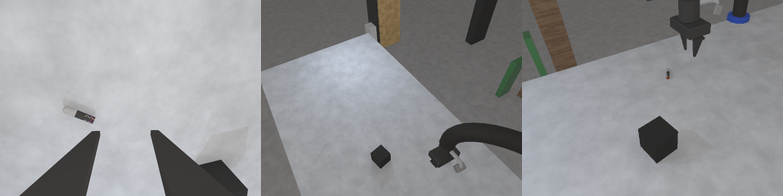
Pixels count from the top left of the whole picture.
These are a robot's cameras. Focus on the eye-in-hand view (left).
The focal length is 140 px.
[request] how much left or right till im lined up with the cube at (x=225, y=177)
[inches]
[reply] About 6 inches right, I think.
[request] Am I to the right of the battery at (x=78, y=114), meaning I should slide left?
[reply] yes
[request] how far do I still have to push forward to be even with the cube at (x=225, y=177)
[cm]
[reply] The cube at (x=225, y=177): 6 centimeters.
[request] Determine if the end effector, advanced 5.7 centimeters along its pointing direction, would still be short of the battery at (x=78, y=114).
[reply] yes
